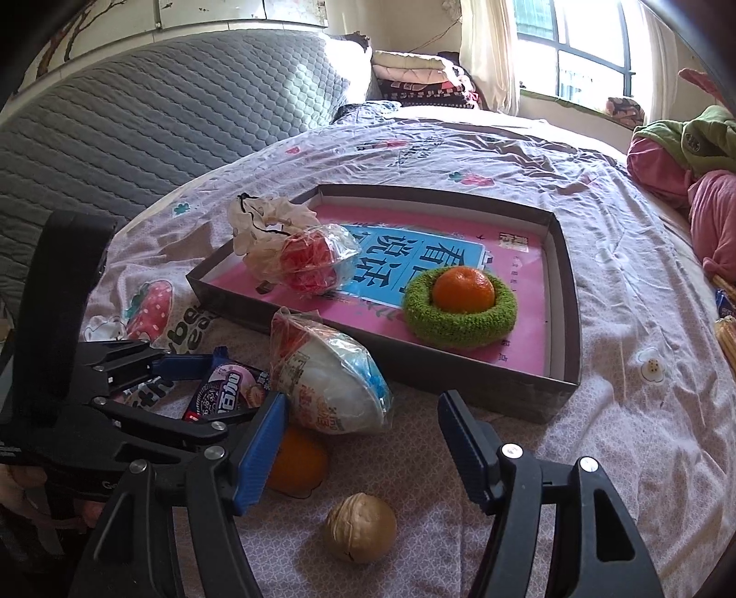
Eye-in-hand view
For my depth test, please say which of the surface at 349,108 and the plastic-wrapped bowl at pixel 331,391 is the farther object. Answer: The surface at 349,108 lies farther out.
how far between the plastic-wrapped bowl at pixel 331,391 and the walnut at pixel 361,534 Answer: About 2.5 inches, straight-line.
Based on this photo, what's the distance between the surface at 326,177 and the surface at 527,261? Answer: Around 14.1 inches.
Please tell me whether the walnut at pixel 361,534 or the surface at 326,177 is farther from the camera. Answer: The surface at 326,177 is farther.
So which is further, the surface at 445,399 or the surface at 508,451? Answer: Farther: the surface at 445,399
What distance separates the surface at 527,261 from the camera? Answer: 8.8 inches, roughly.
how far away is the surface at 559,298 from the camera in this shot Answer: The camera is 6.8 inches from the surface at 559,298.
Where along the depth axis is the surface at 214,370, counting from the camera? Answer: 6.2 inches from the camera.
